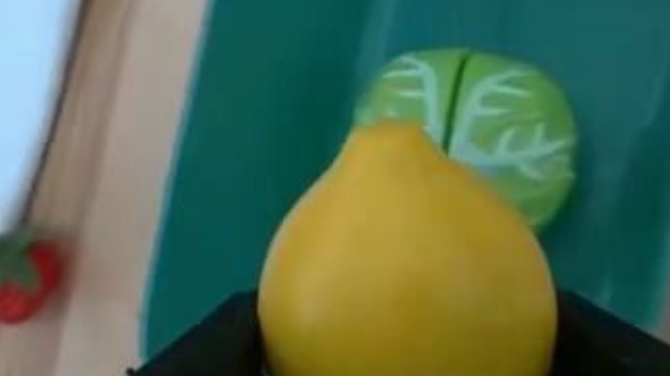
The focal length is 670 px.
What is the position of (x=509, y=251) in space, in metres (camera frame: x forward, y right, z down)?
(0.085, 0.022, 0.008)

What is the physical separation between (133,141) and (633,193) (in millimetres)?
165

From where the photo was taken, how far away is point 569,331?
0.290ft

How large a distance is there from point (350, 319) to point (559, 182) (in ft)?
0.247

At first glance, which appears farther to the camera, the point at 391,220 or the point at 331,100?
the point at 331,100

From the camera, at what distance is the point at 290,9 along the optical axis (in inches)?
6.59

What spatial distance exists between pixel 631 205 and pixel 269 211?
0.297ft

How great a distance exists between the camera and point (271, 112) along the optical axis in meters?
0.171

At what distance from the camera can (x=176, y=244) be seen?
0.153m

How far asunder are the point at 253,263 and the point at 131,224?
0.079m

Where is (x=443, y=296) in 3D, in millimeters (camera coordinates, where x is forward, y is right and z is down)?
(81, 13, 13)

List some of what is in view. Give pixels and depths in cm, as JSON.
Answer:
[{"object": "yellow lemon", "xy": [410, 310], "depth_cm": 8.1}]

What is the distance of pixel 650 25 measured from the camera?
0.163m

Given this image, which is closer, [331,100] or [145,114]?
[331,100]

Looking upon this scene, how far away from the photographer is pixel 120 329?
0.234 meters

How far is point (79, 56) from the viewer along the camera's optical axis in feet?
0.834

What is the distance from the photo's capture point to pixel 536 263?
0.088 m

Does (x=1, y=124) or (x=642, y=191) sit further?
(x=1, y=124)
